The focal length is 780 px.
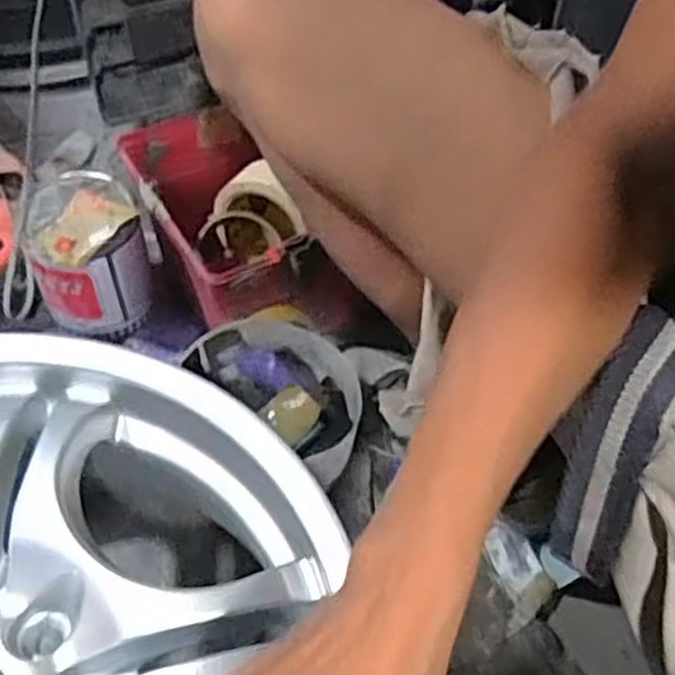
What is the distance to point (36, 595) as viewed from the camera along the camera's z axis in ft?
1.512

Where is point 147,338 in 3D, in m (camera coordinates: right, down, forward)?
(-0.183, 0.002, 0.776)

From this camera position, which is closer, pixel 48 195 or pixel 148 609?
pixel 148 609

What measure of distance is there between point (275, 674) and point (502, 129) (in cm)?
33.0

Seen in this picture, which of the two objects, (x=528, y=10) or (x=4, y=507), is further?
(x=528, y=10)

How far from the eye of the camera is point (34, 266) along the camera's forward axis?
71.1 cm

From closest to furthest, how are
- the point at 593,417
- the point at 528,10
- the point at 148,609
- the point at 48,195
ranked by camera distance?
the point at 593,417 → the point at 148,609 → the point at 48,195 → the point at 528,10

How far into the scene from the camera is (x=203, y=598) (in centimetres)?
44.2

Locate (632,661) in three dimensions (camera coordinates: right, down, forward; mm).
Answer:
(245, 270, 616)

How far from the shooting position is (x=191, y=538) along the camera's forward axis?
0.699m

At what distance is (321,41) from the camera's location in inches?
17.73

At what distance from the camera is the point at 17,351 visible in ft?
1.753

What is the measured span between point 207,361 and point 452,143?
324mm

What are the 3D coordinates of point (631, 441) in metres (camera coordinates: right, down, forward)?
(0.145, 0.051, 0.373)

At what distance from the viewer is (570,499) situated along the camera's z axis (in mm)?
419

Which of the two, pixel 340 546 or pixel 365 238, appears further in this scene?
pixel 365 238

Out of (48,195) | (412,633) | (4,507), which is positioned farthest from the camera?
(48,195)

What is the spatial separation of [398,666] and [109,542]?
43.2 cm

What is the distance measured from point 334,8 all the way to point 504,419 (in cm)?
26.2

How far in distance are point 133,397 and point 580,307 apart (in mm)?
319

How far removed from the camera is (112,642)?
17.23 inches

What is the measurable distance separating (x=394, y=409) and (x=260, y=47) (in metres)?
0.251

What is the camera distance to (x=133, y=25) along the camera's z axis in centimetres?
69.2
